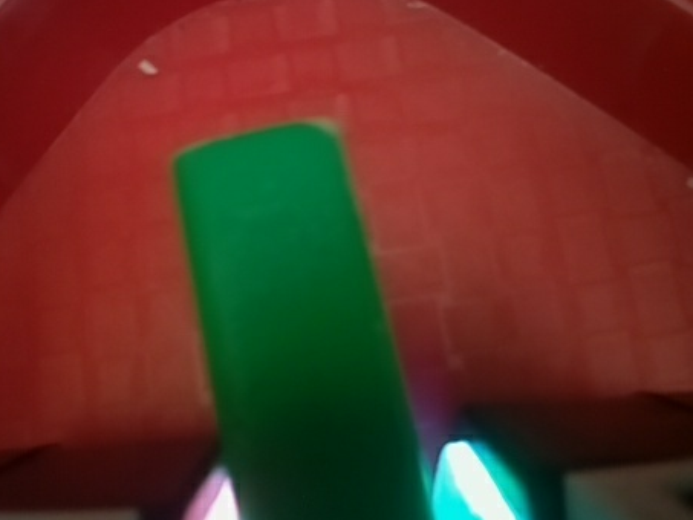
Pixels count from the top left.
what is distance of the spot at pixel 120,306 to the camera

70 millimetres.

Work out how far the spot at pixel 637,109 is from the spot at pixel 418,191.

33 millimetres.

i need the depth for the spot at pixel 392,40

75 millimetres.

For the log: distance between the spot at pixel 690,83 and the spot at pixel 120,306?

82 millimetres.

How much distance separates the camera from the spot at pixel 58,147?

75 millimetres.

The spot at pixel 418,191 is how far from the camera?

71 millimetres.

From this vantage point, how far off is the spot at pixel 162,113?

75 millimetres.

